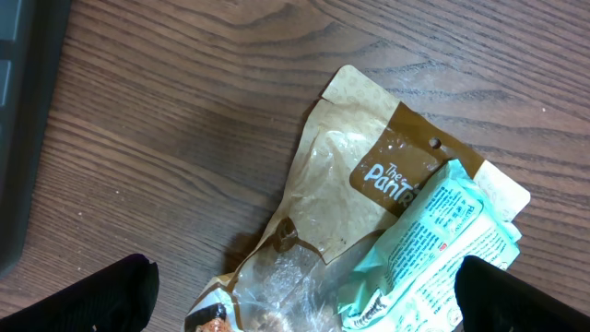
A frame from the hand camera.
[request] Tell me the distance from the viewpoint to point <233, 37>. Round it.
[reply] 8 inches
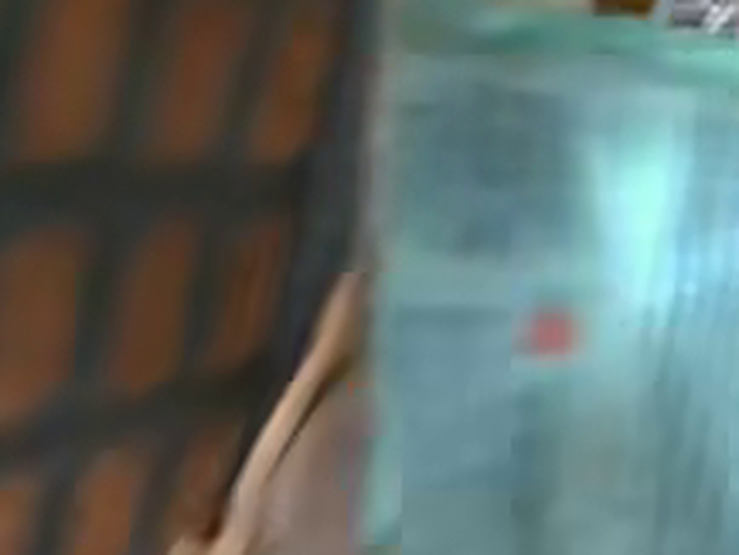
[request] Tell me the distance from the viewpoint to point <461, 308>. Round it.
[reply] 6 inches
